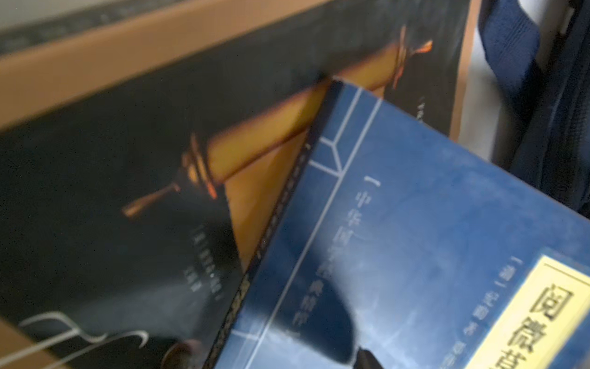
Does the spot at [141, 62] appear closer to the camera than the spot at [371, 190] in this picture?
A) Yes
B) No
A
Does the spot at [483, 35] appear closer to the camera than the spot at [10, 214] in this picture?
A) No
B) Yes
A
Does the spot at [292, 246] appear closer to the camera than the spot at [580, 61] in this picture?
A) Yes
B) No
A
